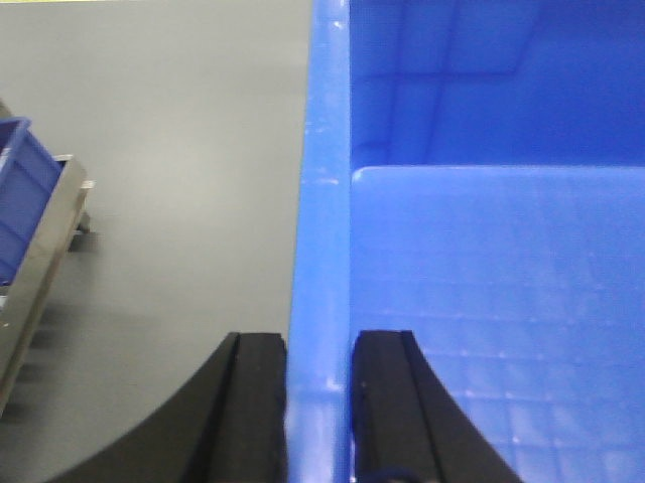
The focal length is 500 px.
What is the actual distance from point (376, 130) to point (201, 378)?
287 mm

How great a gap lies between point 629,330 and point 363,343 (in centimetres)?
26.0

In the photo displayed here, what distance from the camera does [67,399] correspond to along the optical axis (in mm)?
1040

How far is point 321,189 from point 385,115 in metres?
0.233

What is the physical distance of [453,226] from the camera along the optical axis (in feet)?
1.024

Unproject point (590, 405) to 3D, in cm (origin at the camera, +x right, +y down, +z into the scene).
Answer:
(14.1, 9.4, 25.4)

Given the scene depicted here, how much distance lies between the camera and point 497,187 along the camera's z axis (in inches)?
12.85

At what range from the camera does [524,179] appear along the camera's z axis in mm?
335

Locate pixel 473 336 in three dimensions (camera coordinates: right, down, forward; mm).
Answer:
(91, 66, 281)

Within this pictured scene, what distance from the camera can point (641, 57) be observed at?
0.879ft

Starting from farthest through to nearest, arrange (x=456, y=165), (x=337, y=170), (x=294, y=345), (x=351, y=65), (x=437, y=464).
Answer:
1. (x=456, y=165)
2. (x=351, y=65)
3. (x=337, y=170)
4. (x=294, y=345)
5. (x=437, y=464)

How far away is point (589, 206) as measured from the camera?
0.336m

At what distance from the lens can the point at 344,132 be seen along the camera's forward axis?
134 mm

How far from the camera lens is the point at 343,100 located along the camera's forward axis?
5.51 inches

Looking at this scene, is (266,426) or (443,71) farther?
(443,71)

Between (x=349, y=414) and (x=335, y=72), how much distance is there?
9.3cm

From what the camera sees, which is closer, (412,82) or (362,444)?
(362,444)
